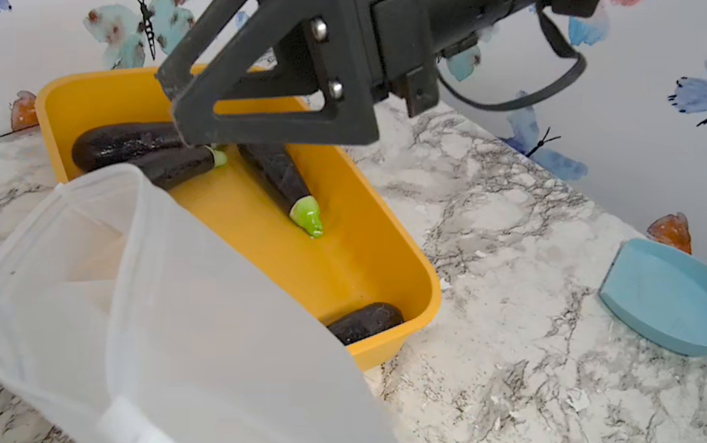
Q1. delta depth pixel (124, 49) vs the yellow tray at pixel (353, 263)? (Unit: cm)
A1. 10.0 cm

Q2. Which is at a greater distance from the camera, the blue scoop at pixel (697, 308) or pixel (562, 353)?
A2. the blue scoop at pixel (697, 308)

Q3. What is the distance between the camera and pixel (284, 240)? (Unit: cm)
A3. 51.6 cm

